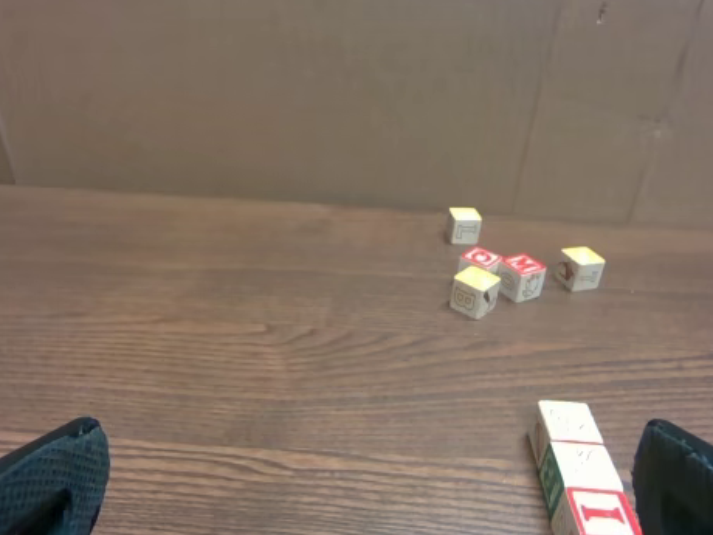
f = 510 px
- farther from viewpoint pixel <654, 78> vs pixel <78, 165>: Pixel <78, 165>.
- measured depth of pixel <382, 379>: 0.354 m.
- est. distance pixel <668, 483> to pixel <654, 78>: 0.588 m.
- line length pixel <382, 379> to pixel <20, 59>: 0.577 m.
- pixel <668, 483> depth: 0.078 m.
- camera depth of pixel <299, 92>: 0.580 m.
